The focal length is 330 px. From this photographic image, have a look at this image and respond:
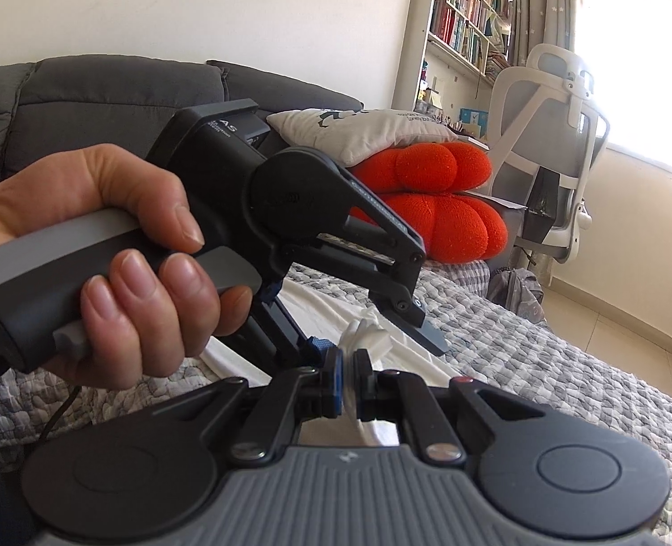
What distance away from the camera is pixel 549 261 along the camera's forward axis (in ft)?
5.916

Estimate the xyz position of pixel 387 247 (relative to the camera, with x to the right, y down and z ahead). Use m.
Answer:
(0.024, -0.012, 0.154)

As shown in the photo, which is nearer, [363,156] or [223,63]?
[363,156]

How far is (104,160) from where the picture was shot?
0.326 feet

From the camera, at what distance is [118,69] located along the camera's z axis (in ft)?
1.900

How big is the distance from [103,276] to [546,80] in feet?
3.822

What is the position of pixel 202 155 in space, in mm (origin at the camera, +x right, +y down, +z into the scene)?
(-59, -51, 132)

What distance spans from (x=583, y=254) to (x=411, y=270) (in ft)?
7.491

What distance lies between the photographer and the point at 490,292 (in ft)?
2.660

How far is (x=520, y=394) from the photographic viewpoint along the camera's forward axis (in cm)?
26.7

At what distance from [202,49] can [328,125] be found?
22.96 inches

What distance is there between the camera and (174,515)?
0.036m

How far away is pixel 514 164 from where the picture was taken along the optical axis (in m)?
0.968

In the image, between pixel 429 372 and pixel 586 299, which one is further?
pixel 586 299

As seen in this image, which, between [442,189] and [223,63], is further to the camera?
[223,63]

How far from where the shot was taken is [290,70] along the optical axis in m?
1.087

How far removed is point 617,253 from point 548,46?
1.532 meters
